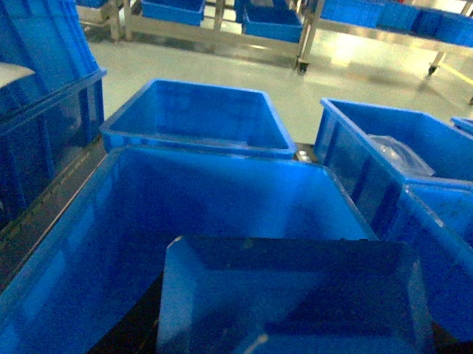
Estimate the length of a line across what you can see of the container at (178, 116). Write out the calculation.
Physical size ≈ 32.5 cm
Endpoints: (113, 114), (280, 121)
Size in pixels = √((280 - 113)² + (121 - 114)²) = 167 px
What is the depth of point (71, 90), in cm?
60.9
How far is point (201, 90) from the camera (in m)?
0.836
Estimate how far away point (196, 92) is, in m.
0.837
